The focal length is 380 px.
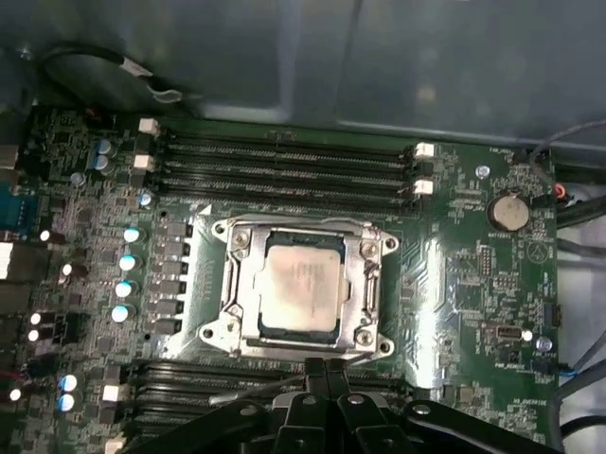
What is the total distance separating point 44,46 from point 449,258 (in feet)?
0.721

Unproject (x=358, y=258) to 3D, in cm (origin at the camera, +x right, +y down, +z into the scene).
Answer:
(3.1, 1.5, 20.0)

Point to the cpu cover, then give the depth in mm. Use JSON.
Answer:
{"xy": [365, 289], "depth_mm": 198}

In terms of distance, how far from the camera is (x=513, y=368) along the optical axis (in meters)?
0.201

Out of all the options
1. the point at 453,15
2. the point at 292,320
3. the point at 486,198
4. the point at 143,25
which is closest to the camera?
the point at 453,15

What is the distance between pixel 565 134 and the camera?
18.6 centimetres

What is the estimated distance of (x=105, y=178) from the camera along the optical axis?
0.683 ft

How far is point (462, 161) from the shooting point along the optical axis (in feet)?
0.711

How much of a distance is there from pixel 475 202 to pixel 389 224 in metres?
0.052

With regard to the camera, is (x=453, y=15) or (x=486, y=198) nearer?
(x=453, y=15)

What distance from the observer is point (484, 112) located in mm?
185

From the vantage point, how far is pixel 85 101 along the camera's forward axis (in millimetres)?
198

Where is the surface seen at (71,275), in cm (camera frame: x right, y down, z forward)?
(-12.0, 2.3, 19.5)

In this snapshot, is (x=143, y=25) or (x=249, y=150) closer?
(x=143, y=25)

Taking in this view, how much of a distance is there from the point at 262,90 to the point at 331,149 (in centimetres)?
5.1

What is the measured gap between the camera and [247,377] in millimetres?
194

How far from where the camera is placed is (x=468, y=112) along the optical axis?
0.187 metres

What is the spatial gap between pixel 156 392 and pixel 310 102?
6.59 inches
